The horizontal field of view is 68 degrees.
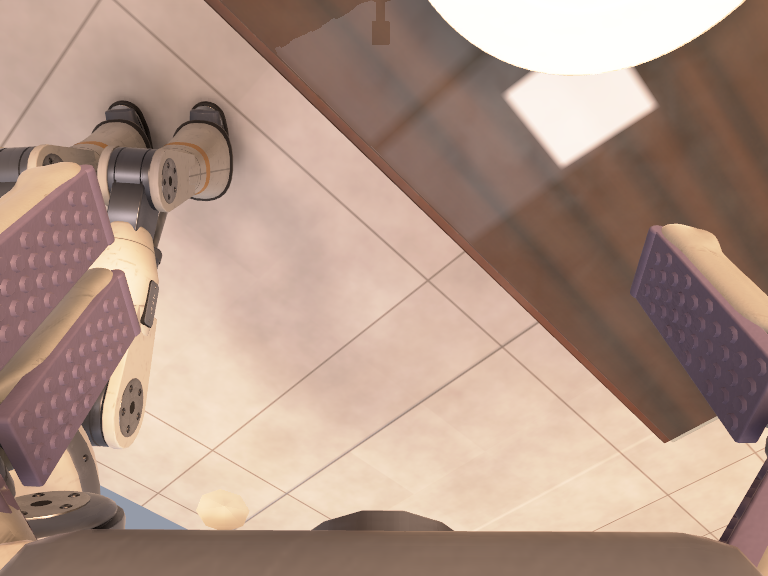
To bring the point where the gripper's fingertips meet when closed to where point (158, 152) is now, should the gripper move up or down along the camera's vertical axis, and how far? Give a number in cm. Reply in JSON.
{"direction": "up", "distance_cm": 18.8}

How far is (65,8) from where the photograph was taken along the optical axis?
1.07 meters

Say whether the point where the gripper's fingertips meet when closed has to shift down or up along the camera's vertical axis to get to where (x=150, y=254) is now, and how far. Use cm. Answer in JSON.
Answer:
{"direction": "up", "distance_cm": 4.0}

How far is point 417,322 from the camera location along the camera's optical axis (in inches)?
58.60

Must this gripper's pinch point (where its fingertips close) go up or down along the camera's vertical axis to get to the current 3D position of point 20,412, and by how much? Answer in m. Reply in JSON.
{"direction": "down", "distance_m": 0.029}

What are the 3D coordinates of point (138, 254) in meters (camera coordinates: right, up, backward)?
(-0.334, 0.046, -0.772)

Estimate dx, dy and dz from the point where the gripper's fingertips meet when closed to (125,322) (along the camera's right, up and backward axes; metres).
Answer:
(-0.061, -0.016, -0.003)

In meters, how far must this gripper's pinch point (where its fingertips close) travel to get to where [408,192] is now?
0.32

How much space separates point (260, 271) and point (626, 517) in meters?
1.52

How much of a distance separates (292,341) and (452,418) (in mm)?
538

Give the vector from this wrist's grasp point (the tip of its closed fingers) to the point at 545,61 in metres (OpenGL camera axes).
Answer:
(0.107, 0.141, -0.239)

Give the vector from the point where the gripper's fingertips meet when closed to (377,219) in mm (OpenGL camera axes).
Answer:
(-14, 152, -1188)

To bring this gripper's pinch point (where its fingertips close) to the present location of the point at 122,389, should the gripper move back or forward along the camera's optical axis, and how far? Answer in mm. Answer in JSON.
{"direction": "forward", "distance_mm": 583}

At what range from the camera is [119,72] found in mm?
1136

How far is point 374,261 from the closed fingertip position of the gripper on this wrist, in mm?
1253

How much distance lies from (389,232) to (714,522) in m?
1.62

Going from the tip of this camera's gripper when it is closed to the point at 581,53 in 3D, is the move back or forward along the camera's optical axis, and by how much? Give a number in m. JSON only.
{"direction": "forward", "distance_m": 0.237}

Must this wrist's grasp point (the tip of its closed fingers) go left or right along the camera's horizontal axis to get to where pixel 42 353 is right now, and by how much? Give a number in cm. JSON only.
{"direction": "left", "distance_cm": 6.4}

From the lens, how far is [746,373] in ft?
0.31

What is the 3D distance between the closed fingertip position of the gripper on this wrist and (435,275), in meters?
1.28
